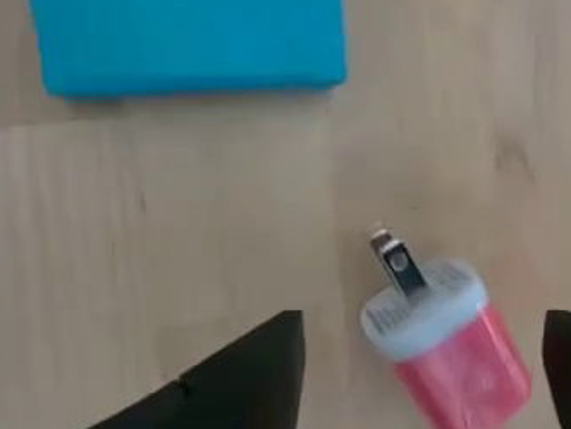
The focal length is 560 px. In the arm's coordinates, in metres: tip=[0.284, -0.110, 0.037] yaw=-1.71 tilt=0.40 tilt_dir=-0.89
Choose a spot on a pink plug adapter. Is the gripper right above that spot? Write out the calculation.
Pink plug adapter: at (444, 352)
Where the gripper would land: (384, 313)
Error right in the picture ≈ 0.011 m
Error up in the picture ≈ -0.008 m
Picture right, in the arm's axes = (cos(yaw), sin(yaw)) = (cos(-1.71), sin(-1.71)) = (-0.139, -0.990)
Picture up, in the arm's axes = (-sin(yaw), cos(yaw)) = (0.990, -0.139)
Move = error right × picture right + error up × picture up = 0.011 × (-0.139, -0.990) + (-0.008) × (0.990, -0.139) = (-0.009, -0.010) m
Target = tip + move = (0.284, -0.110) + (-0.009, -0.010) = (0.275, -0.120) m
Length of the move = √((-0.009)² + (-0.010)²) = 0.013 m
Lined up (within 0.02 m)? 0.013 < 0.02, so yes
